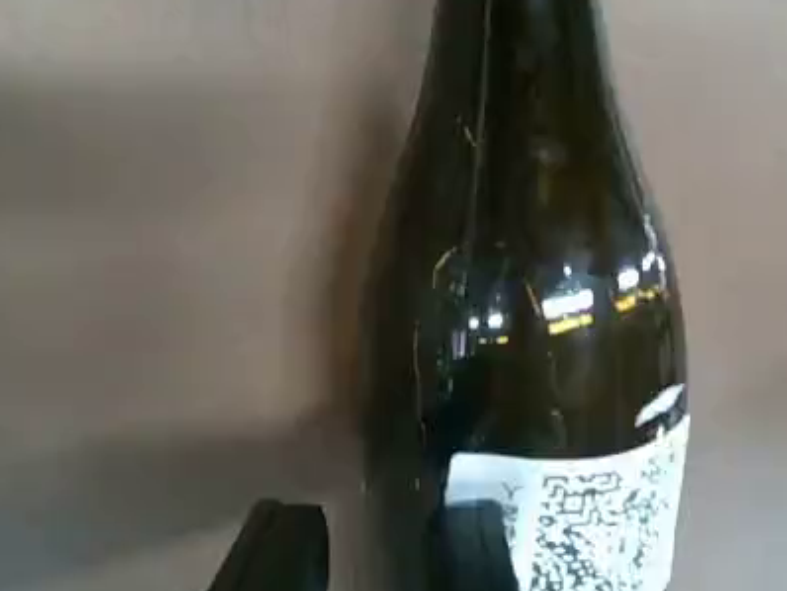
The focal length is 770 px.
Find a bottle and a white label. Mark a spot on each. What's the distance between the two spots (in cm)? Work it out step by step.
Bottle: pixel (524, 392), depth ≈ 16.0 cm
White label: pixel (590, 524), depth ≈ 16.7 cm
Offset across the image ≈ 3.3 cm
Depth offset = 16.7 - 16.0 = 0.7 cm
Total distance = √(offset across the image² + depth offset²) = √(3.3² + 0.7²) = 3.4 cm
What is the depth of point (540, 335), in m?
0.159
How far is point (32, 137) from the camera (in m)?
0.165
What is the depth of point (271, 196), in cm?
19.7
